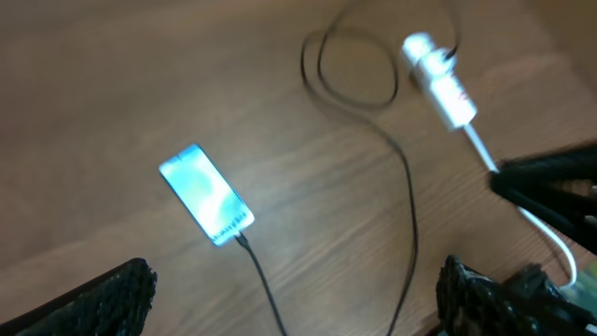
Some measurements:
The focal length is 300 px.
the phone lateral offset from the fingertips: 5 inches to the left
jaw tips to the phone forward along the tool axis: 13 inches
